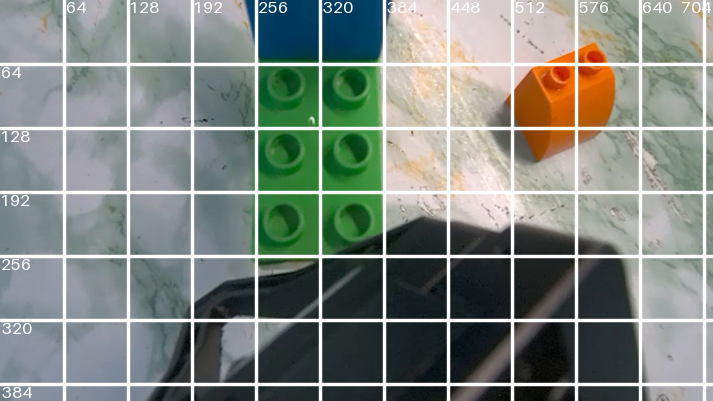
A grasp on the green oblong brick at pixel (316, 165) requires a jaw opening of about 1.2 in.
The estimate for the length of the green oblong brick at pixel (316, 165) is 1.8 in.
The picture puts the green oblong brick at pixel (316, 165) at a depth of 4.4 in.
